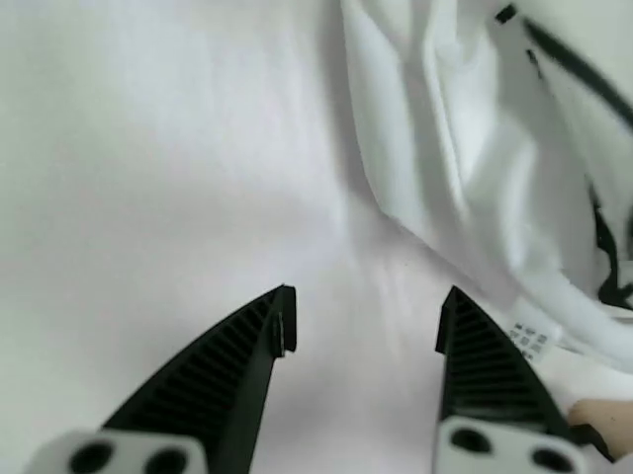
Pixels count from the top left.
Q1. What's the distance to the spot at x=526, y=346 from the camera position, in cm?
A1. about 18.7 cm

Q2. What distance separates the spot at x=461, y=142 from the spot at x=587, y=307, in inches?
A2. about 3.2 in

